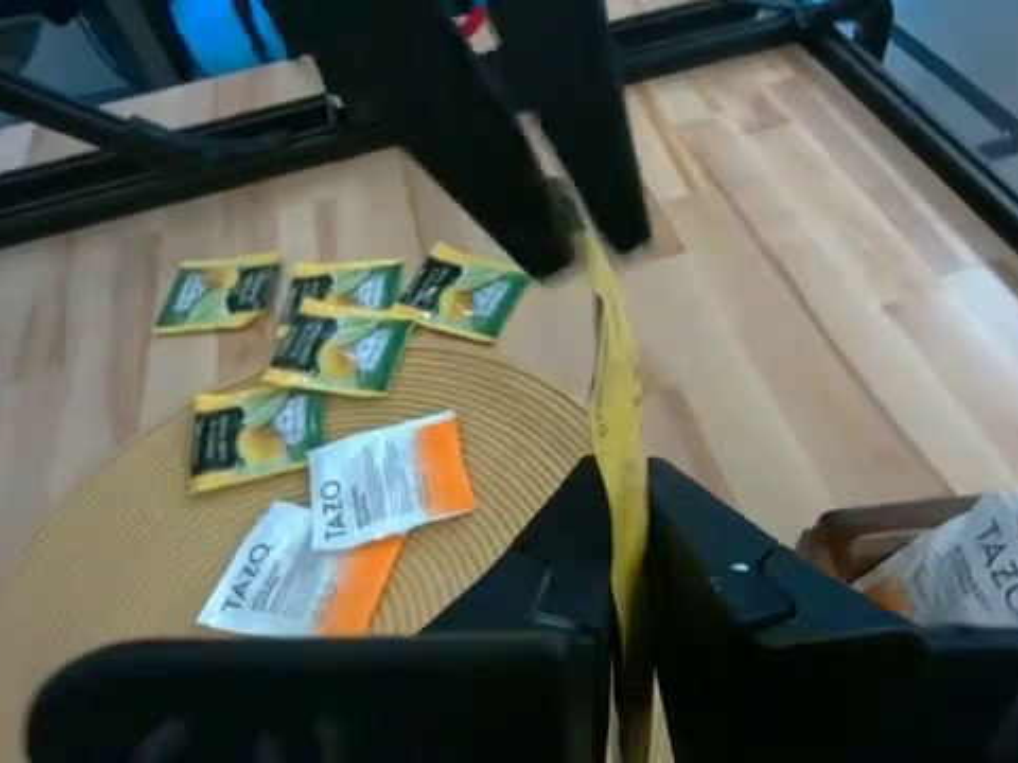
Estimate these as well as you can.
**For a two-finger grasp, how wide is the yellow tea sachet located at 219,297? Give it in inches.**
3.0

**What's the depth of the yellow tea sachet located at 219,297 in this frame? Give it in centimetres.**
45.9

